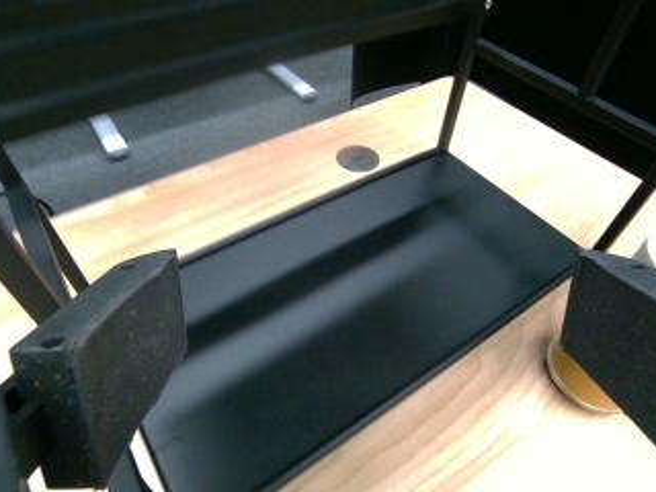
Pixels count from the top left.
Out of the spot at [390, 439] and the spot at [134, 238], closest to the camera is the spot at [390, 439].
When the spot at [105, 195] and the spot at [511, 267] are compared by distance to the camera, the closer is the spot at [511, 267].
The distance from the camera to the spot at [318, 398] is 0.306 m.
